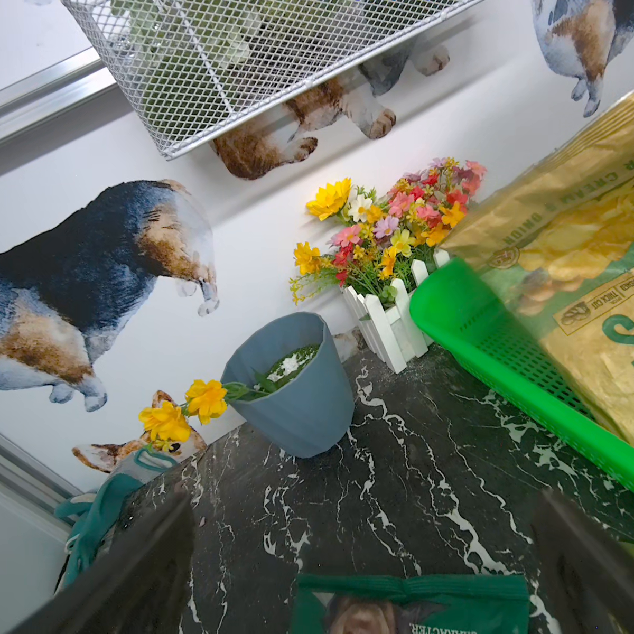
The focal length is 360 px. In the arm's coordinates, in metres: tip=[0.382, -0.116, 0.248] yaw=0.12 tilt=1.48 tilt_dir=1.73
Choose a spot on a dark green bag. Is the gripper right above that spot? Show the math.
Dark green bag: at (411, 603)
Going straight down, the gripper lands: below the picture
Error right in the picture ≈ -0.051 m
Error up in the picture ≈ 0.062 m
Picture right, in the arm's axes = (cos(yaw), sin(yaw)) = (cos(0.12), sin(0.12)) = (0.993, 0.120)
Picture up, in the arm's axes = (-sin(yaw), cos(yaw)) = (-0.120, 0.993)
Move = error right · picture right + error up · picture up = -0.051 · (0.993, 0.120) + 0.062 · (-0.120, 0.993) = (-0.058, 0.055) m
Target = tip + move = (0.382, -0.116) + (-0.058, 0.055) = (0.324, -0.061) m
Distance to move = √((-0.058)² + 0.055²) = 0.080 m
Lined up (within 0.02 m)? 0.080 ≥ 0.02, so no
